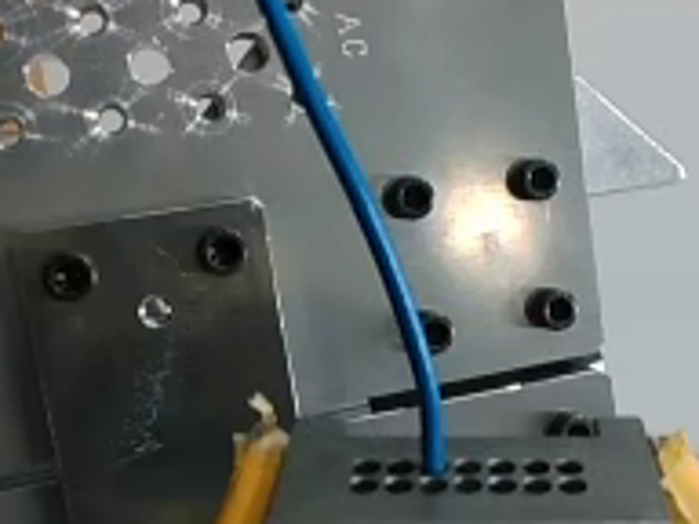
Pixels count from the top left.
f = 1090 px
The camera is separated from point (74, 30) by 229 mm.
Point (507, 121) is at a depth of 246 mm.
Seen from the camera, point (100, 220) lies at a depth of 232 mm.
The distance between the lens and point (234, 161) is 236 mm.
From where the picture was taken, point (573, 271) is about 251 mm away.
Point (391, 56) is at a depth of 241 mm.
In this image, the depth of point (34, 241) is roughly 226 mm.
